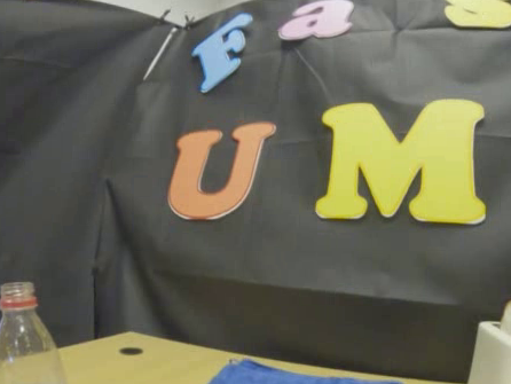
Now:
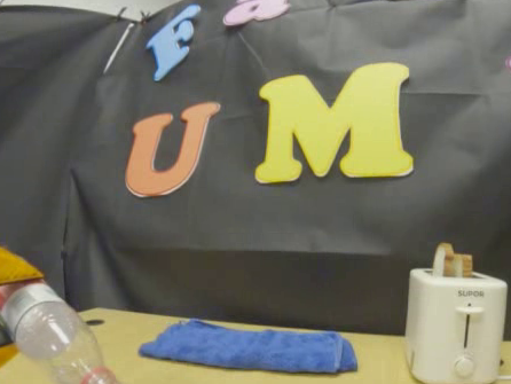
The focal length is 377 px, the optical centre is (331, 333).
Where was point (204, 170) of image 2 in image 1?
[258, 196]
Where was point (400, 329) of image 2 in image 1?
[462, 378]
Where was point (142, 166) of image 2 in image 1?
[187, 186]
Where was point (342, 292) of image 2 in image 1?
[402, 338]
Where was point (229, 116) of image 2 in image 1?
[286, 140]
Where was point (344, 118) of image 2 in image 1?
[415, 156]
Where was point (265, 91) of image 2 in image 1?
[328, 117]
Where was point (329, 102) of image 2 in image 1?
[399, 137]
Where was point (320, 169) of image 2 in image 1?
[387, 208]
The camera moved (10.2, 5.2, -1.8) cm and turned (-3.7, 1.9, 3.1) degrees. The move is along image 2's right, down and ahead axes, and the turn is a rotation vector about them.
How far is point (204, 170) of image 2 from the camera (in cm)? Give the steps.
Match in image 1: (258, 196)
Lens distortion: too large to triangulate
Depth ~ 90.1 cm
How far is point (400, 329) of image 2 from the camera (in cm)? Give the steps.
Match in image 1: (462, 378)
Lens distortion: too large to triangulate
Depth ~ 80.6 cm
